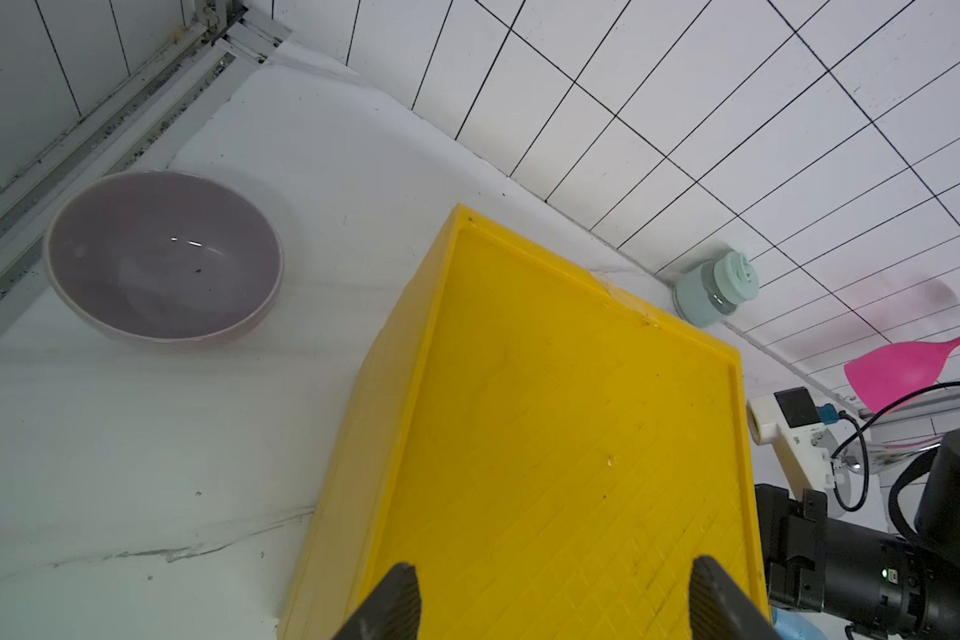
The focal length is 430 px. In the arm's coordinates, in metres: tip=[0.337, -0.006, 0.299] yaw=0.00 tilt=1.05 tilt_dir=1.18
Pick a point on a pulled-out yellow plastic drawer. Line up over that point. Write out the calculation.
Pulled-out yellow plastic drawer: at (542, 465)
Where the gripper would land: (437, 570)
Offset right in the picture ≈ 0.042 m
Offset up in the picture ≈ 0.036 m
Picture right, in the arm's axes = (cos(yaw), sin(yaw)) = (cos(0.00), sin(0.00)) = (1.000, 0.000)
Picture up, in the arm's axes = (-sin(yaw), cos(yaw)) = (0.000, 1.000)
Move = offset right × picture right + offset up × picture up = 0.042 × (1.000, 0.000) + 0.036 × (0.000, 1.000) = (0.042, 0.036) m
New position = tip + move = (0.337, -0.006) + (0.042, 0.036) = (0.379, 0.030) m
Length of the move = √(0.042² + 0.036²) = 0.055 m
Lined up to begin with (within 0.02 m)? 0.055 ≥ 0.02, so no
